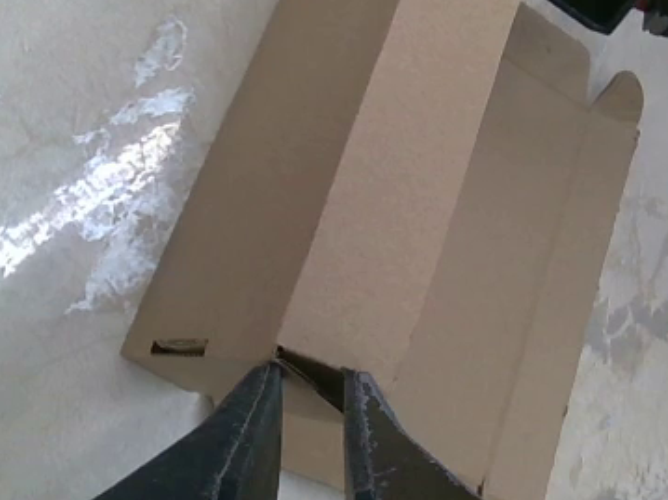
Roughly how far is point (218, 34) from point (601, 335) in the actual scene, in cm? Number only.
23.2
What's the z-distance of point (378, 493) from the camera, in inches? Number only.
3.2
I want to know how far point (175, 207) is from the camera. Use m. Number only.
0.269
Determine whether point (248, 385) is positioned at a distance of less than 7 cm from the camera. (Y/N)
N
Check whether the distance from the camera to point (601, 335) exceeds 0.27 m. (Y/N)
Y
